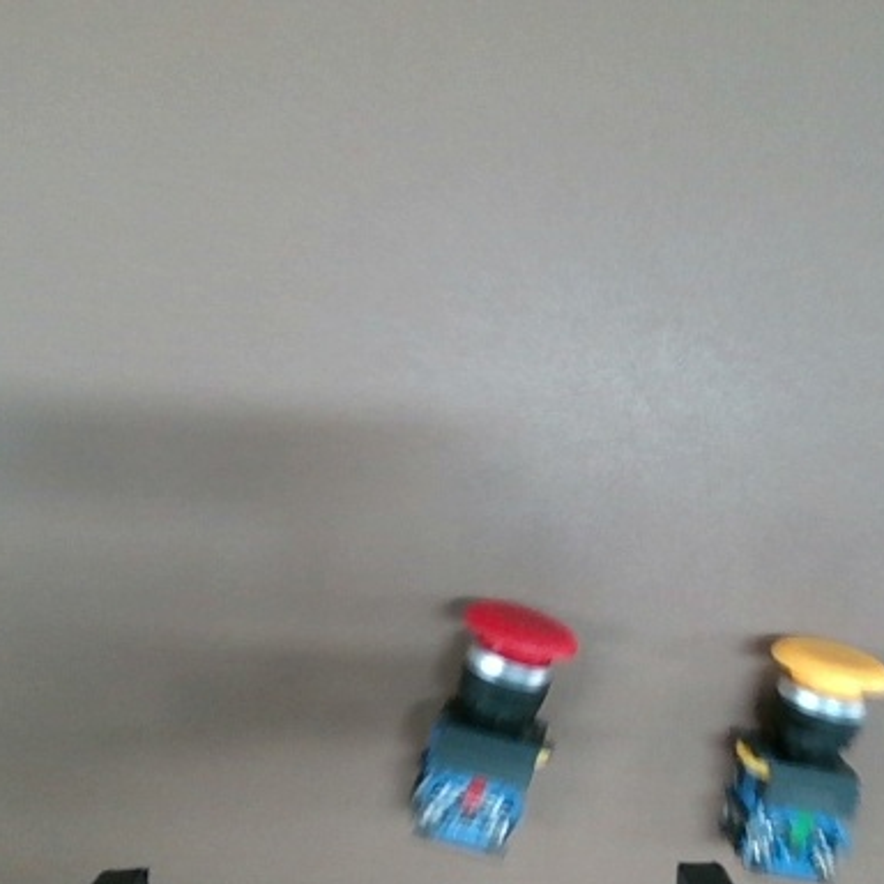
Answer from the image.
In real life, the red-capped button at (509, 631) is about 37 millimeters long.
